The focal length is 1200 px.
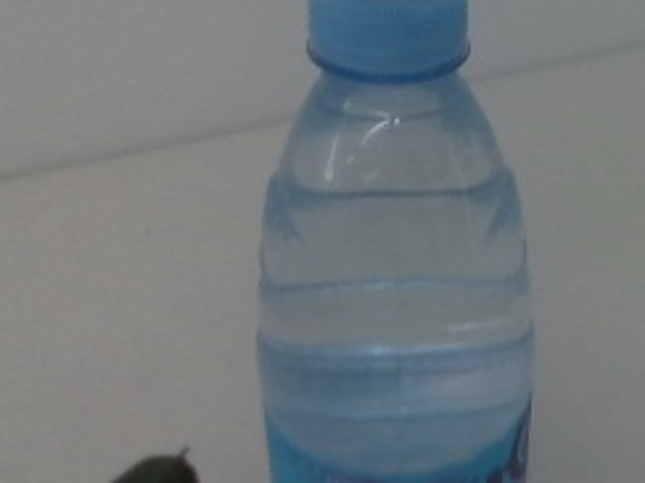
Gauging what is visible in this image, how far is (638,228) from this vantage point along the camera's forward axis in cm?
45.7

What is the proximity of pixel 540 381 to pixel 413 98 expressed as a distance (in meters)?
0.174

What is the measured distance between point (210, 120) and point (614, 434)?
9.23 inches

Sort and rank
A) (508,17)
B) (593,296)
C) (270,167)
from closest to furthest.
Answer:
(593,296), (270,167), (508,17)

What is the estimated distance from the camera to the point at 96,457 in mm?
372

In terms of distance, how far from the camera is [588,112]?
1.759 ft

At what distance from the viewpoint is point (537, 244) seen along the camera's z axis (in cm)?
45.2

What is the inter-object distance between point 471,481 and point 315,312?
6.0cm

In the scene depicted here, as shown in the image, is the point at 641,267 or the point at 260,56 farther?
the point at 260,56

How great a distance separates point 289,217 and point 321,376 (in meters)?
0.036

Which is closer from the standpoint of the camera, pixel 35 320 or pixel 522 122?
pixel 35 320

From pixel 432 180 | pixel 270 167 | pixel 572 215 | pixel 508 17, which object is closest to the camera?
pixel 432 180

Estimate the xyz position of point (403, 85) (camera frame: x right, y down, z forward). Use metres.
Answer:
(0.016, -0.031, 0.236)

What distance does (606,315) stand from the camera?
1.357 feet

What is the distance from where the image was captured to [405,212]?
249mm

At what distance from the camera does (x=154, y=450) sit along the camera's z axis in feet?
1.221

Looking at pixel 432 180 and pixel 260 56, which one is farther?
pixel 260 56

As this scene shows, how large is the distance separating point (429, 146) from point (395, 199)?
13 mm

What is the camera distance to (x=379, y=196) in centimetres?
24.7

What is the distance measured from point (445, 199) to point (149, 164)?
0.900 ft

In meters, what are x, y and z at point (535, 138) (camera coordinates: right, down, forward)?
(0.092, -0.045, 0.517)

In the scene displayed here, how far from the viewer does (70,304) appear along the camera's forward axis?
0.434 metres

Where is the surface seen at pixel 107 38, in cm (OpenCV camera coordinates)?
(-8.2, -7.9, 48.4)
